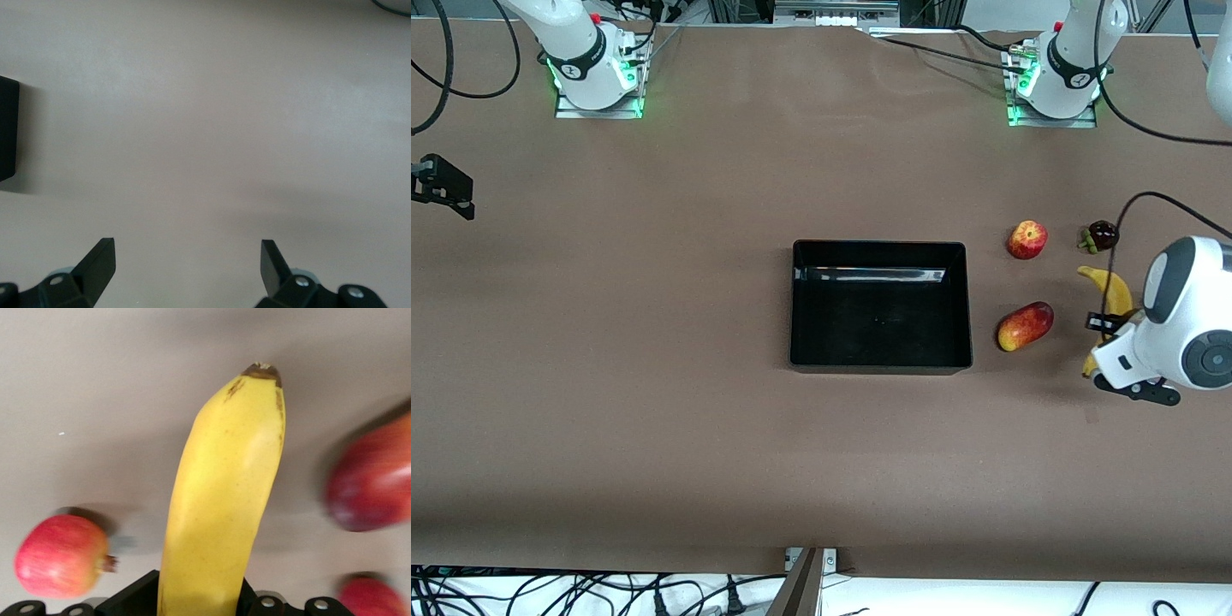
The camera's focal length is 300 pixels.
In camera coordinates, the red-yellow fruit near (x=61, y=554) has a depth of 25.8 centimeters.
In camera coordinates, the mango near (x=396, y=472) has a depth of 18.1 centimeters.
The z-distance from the camera to the point at (x=336, y=576) is 31.5 centimeters.
The depth at the point at (x=278, y=339) is 19.6 centimeters.
